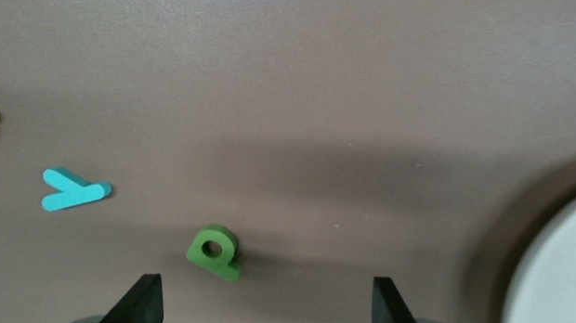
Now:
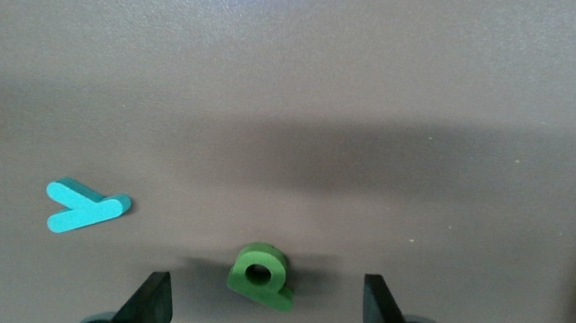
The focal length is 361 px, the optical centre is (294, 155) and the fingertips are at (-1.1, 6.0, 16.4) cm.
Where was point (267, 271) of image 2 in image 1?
[219, 247]
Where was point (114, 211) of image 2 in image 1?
[97, 194]
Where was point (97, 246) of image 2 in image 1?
[81, 223]
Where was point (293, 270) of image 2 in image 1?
[241, 247]
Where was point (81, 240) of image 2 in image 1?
[67, 218]
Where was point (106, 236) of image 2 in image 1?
[88, 214]
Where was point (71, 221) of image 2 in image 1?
[60, 201]
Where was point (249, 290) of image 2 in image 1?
[203, 261]
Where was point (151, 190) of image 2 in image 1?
[129, 179]
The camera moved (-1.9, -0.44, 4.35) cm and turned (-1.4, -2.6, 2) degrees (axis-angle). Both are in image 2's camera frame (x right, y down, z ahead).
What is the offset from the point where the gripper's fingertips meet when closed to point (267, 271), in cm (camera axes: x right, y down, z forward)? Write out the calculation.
Match in image 1: (219, 247)
Lens distortion: small
Without the rotation = (219, 247) rotated by (1.4, 2.6, -2) degrees = (239, 239)
Parallax in y = 239 - 271 = -32 px
Pixels from centre = 239 - 155 = 84 px
Depth = (focal length * move down - pixels from centre * move ahead) / parallax = (361 * (-0.44) - 84 * 4.35) / (-32) = (-158.84 - 365.4) / (-32) = -524.24 / (-32) = 16.4 cm
Right of the camera = (x - centre x) * depth / focal length = (267 - 294) * 16.4 / 361 = -1.2 cm
Down from the camera = (y - centre y) * depth / focal length = (271 - 155) * 16.4 / 361 = 5.3 cm
From the fingertips = (right, down, depth) - fingertips = (-1.2, 5.3, 16.4) - (-1.1, 6.0, 16.4) = (-0.1, -0.7, 0.0) cm
Between the fingers? yes
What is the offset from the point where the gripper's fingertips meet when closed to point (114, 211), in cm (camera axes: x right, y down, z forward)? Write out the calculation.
Match in image 1: (97, 194)
Lens distortion: small
Without the rotation = (97, 194) rotated by (1.4, 2.6, -2) degrees = (119, 191)
Parallax in y = 191 - 211 = -20 px
Pixels from centre = 191 - 155 = 36 px
Depth = (focal length * move down - pixels from centre * move ahead) / parallax = (361 * (-0.44) - 36 * 4.35) / (-20) = (-158.84 - 156.6) / (-20) = -315.44 / (-20) = 15.8 cm
Right of the camera = (x - centre x) * depth / focal length = (114 - 294) * 15.8 / 361 = -7.9 cm
Down from the camera = (y - centre y) * depth / focal length = (211 - 155) * 15.8 / 361 = 2.5 cm
From the fingertips = (right, down, depth) - fingertips = (-7.9, 2.5, 15.8) - (-1.1, 6.0, 16.4) = (-6.8, -3.5, -0.6) cm
Between the fingers? no
